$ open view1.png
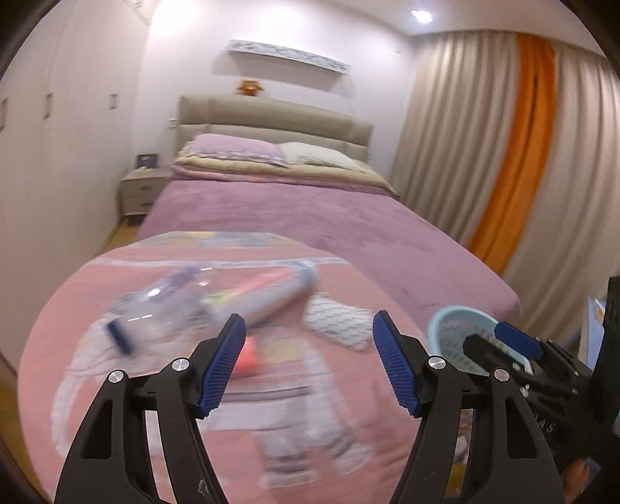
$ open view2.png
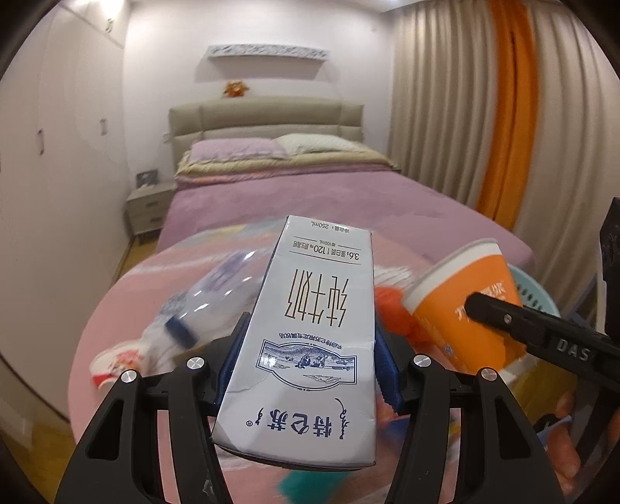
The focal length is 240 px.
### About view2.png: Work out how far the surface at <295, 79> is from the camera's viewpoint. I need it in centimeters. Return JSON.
{"value_cm": 184}

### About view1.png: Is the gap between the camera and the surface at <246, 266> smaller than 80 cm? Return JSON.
{"value": true}

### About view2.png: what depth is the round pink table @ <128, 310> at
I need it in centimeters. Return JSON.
{"value_cm": 27}

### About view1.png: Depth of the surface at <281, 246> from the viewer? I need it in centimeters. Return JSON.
{"value_cm": 44}

